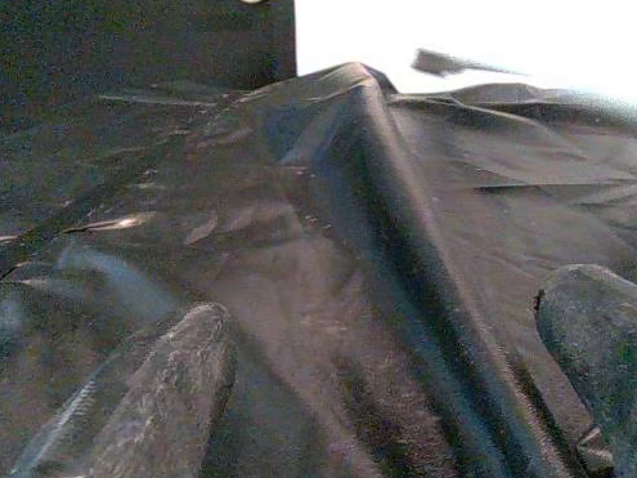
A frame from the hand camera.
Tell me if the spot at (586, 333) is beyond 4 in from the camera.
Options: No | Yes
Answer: No
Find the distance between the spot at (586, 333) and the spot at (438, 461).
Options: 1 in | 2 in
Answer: 2 in
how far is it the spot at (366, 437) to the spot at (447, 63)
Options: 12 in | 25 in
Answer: 25 in
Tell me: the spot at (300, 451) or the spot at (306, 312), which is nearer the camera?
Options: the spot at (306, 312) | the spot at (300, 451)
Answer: the spot at (300, 451)
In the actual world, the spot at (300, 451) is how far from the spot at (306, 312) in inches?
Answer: 2 in
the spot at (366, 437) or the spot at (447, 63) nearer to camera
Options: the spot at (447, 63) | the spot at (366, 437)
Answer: the spot at (366, 437)
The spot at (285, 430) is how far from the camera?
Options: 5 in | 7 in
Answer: 5 in
